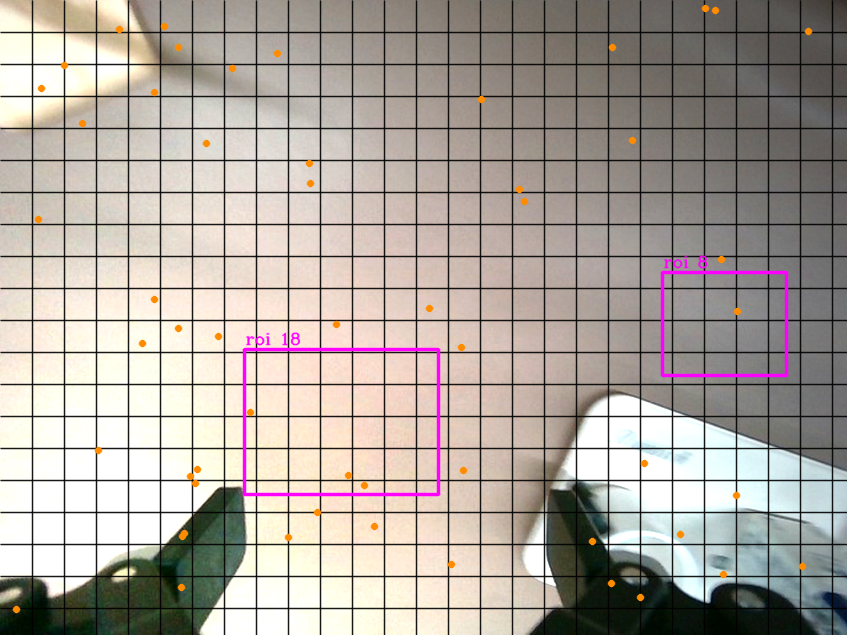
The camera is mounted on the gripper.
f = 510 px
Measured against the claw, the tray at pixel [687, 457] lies right.
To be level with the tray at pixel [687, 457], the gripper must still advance 340 mm.
